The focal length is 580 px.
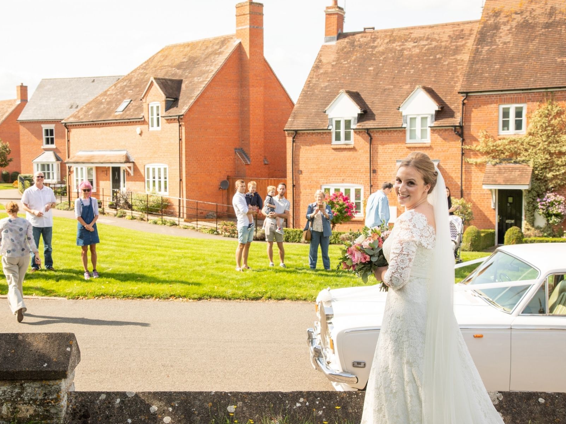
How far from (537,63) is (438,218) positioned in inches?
916

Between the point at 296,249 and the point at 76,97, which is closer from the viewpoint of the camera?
the point at 296,249

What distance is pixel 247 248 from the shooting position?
1291cm

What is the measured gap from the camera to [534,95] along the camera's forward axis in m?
23.8

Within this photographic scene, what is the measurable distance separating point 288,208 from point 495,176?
543 inches

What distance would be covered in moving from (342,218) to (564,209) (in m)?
9.57

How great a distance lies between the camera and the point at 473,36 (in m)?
27.6

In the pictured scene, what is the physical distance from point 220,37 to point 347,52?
27.3 feet

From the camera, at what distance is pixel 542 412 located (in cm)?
434

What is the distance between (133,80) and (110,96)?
5.84 feet

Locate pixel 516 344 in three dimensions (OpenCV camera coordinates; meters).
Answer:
(2.27, 1.29, 5.66)

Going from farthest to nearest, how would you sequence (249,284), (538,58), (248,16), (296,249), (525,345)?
(248,16), (538,58), (296,249), (249,284), (525,345)

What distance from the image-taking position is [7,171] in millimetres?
61345

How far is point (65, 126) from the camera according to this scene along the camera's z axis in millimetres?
36720

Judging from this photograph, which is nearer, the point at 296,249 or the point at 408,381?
the point at 408,381

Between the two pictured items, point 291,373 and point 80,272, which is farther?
point 80,272

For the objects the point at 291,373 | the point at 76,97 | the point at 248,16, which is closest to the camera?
the point at 291,373

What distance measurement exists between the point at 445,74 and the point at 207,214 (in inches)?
550

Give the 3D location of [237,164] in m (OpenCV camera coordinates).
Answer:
(-2.59, -2.74, 33.44)

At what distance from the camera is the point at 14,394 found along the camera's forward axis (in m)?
3.95

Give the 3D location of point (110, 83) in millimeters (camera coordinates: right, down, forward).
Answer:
(-14924, -11128, 50597)

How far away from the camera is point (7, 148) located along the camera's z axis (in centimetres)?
5678

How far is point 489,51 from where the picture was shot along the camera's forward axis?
25.7 m
